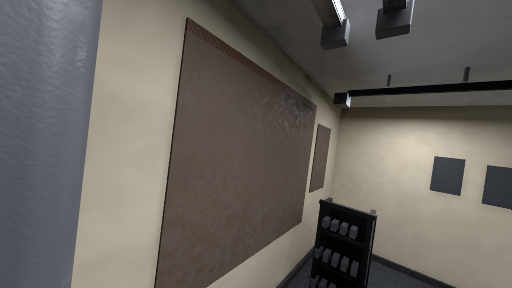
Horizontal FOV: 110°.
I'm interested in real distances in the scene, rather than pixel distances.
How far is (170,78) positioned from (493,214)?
15.486ft

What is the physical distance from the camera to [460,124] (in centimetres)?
303.8

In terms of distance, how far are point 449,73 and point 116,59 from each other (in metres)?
3.100

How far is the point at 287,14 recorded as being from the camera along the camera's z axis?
143.6 centimetres

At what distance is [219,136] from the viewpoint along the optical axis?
54.41 inches

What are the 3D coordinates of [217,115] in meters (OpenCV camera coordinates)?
(-0.287, -0.212, 1.344)

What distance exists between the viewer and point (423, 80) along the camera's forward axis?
228.9 centimetres

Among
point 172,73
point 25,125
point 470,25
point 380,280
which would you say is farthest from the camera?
point 380,280

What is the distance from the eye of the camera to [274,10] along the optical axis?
55.53 inches

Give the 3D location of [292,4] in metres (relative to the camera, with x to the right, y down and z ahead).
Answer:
(0.269, -1.026, 1.327)

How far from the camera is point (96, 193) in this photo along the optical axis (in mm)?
855

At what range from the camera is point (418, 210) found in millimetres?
3284

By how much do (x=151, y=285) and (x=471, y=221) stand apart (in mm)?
4491

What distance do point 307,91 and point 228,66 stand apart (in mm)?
1565

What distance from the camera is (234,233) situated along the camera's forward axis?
1648 mm

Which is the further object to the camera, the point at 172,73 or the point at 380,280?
the point at 380,280

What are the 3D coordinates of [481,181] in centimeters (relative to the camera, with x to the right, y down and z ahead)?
(357.6, 59.5, 286.1)

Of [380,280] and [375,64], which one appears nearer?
[375,64]

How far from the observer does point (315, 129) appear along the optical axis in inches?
119.17

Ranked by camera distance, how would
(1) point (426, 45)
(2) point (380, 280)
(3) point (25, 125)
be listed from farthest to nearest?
(2) point (380, 280) > (1) point (426, 45) > (3) point (25, 125)

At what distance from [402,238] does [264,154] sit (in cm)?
348.7

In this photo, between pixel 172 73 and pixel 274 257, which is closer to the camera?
pixel 172 73

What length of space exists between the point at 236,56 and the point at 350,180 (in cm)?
371.4
